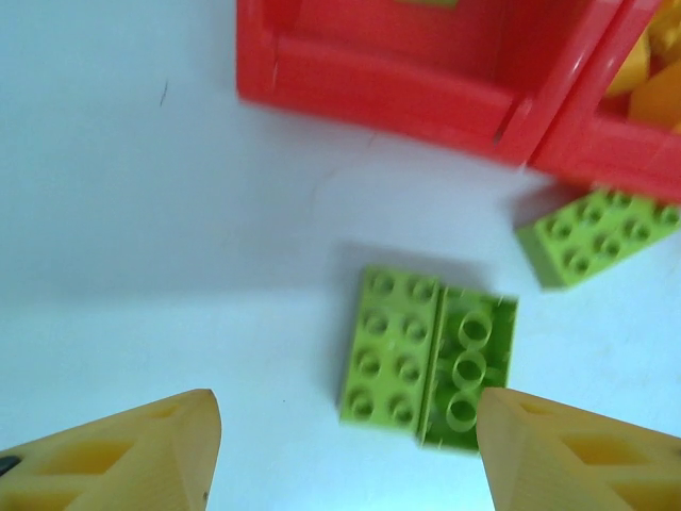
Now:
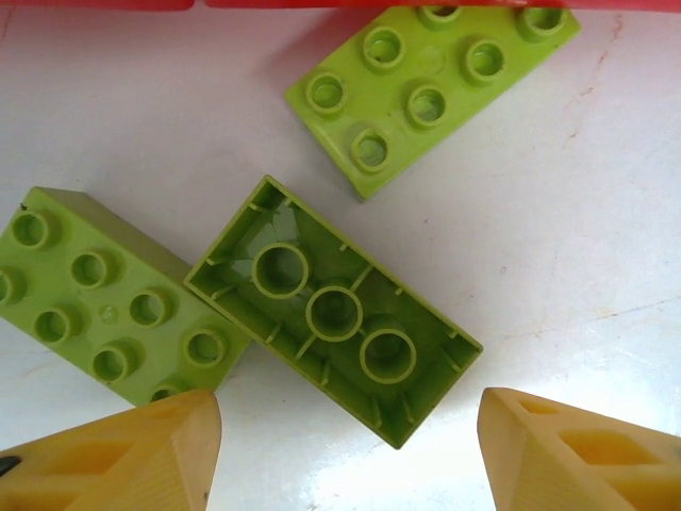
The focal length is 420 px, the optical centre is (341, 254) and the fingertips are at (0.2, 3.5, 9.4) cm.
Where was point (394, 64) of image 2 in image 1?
[596, 223]
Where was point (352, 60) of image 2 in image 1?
[576, 216]
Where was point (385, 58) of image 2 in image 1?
[593, 219]
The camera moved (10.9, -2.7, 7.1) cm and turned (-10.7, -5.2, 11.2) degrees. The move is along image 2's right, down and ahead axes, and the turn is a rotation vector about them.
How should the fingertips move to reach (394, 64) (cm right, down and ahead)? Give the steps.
Same point in image 1: (596, 223)
Lens distortion: small
Corrected for the turn = (596, 223) rotated by (10.7, 5.2, -11.2) degrees = (644, 79)
Disparity in x = 644 − 394 = 250 px
Pixels from centre = 644 − 341 = 303 px
Depth = (focal length × move right − pixels from centre × move ahead) ÷ disparity = (420 × 10.9 − 303 × 7.1) ÷ 250 = (4578 − 2151.3) ÷ 250 = 2426.7 ÷ 250 = 9.7 cm
Right of the camera = (x − centre x) × depth ÷ focal length = (394 − 341) × 9.7 ÷ 420 = 1.2 cm
Down from the camera = (y − centre y) × depth ÷ focal length = (64 − 254) × 9.7 ÷ 420 = -4.4 cm
Offset = (right, down, depth) − fingertips = (1.2, -4.4, 9.7) − (0.2, 3.5, 9.4) = (1.0, -7.9, 0.3) cm
If I closed now, would that point be between the fingertips? no
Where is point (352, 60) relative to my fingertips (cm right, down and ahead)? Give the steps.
Same point in image 1: (576, 216)
Lens distortion: small
Corrected for the turn = (576, 216) rotated by (10.7, 5.2, -11.2) degrees = (620, 76)
Disparity in x = 620 − 352 = 268 px
Pixels from centre = 620 − 341 = 279 px
Depth = (focal length × move right − pixels from centre × move ahead) ÷ disparity = (420 × 10.9 − 279 × 7.1) ÷ 268 = (4578 − 1980.9) ÷ 268 = 2597.1 ÷ 268 = 9.7 cm
Right of the camera = (x − centre x) × depth ÷ focal length = (352 − 341) × 9.7 ÷ 420 = 0.3 cm
Down from the camera = (y − centre y) × depth ÷ focal length = (60 − 254) × 9.7 ÷ 420 = -4.5 cm
Offset = (right, down, depth) − fingertips = (0.3, -4.5, 9.7) − (0.2, 3.5, 9.4) = (0.1, -8.0, 0.3) cm
If I closed now, would that point be between the fingertips? no
